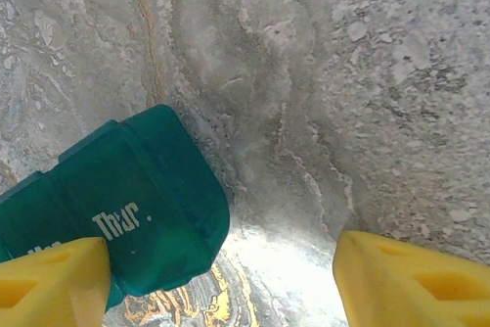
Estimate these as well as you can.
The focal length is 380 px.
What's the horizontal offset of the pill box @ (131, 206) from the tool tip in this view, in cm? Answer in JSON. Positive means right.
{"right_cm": -2.2}

